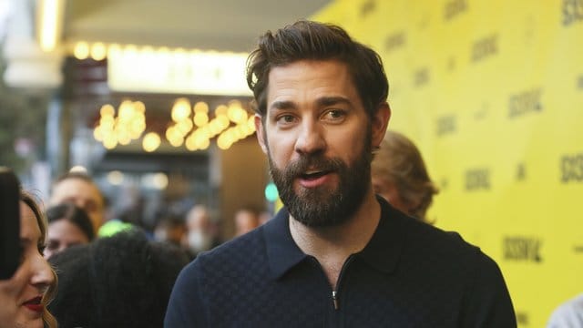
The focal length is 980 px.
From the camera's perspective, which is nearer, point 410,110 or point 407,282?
point 407,282

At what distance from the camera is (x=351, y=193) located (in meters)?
2.52

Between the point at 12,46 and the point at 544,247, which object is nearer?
the point at 544,247

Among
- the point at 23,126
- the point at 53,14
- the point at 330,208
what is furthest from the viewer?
the point at 23,126

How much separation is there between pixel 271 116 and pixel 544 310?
196 cm

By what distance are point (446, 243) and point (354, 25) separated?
422cm

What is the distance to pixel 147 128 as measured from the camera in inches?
749

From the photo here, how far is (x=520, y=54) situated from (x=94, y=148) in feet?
96.5

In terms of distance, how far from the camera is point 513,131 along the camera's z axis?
4.38 m

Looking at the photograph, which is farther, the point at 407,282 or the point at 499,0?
the point at 499,0

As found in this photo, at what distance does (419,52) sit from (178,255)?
8.31ft

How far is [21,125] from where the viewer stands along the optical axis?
29.8 meters

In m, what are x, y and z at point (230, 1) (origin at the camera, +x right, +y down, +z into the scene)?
(-0.58, -1.54, 9.24)

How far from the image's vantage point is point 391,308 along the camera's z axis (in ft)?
8.13

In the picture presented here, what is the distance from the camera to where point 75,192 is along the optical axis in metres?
6.05

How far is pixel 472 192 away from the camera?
4797 mm

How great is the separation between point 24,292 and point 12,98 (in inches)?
1091

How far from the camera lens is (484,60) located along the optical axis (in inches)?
185

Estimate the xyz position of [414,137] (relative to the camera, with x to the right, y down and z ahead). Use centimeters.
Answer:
(71, -15, 563)

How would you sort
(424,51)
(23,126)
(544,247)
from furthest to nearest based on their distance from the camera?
(23,126) → (424,51) → (544,247)

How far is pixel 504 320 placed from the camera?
96.1 inches

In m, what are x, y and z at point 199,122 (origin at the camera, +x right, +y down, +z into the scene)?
(-1.62, -0.73, 17.14)

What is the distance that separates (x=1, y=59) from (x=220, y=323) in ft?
79.6
